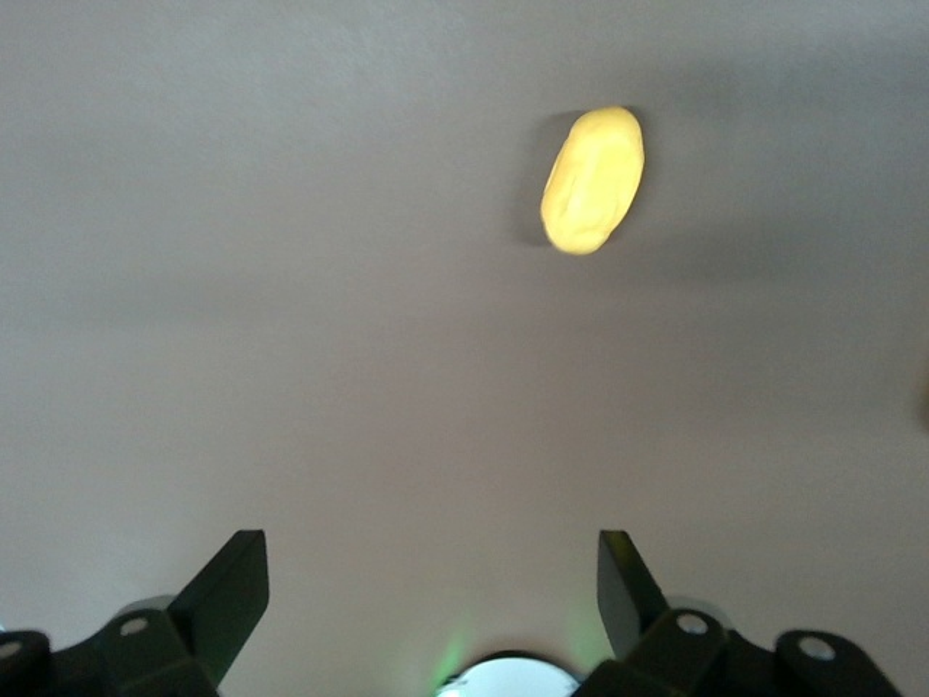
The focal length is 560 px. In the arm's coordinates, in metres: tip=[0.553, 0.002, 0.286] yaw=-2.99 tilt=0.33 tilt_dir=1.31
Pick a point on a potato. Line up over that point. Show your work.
Potato: at (595, 177)
Where the gripper would land: (505, 291)
Gap right in the picture ≈ 0.058 m
Gap up in the picture ≈ 0.088 m
Picture right, in the arm's axes = (cos(yaw), sin(yaw)) = (cos(-2.99), sin(-2.99)) = (-0.989, -0.151)
Picture up, in the arm's axes = (-sin(yaw), cos(yaw)) = (0.151, -0.989)
Move = gap right × picture right + gap up × picture up = 0.058 × (-0.989, -0.151) + 0.088 × (0.151, -0.989) = (-0.044, -0.096) m
Target = tip + move = (0.553, 0.002) + (-0.044, -0.096) = (0.509, -0.094) m
Distance to move = √((-0.044)² + (-0.096)²) = 0.106 m
Lined up before the move (within 0.02 m)? 0.106 ≥ 0.02, so no
